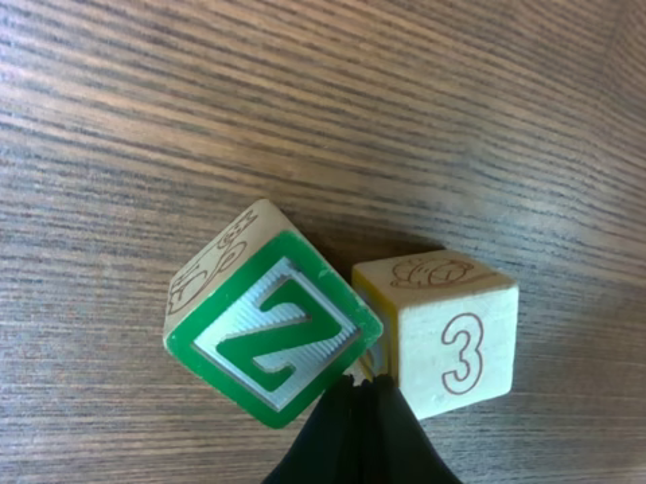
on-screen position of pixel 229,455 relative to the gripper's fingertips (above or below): below
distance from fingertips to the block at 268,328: 3cm
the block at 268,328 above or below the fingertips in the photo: above
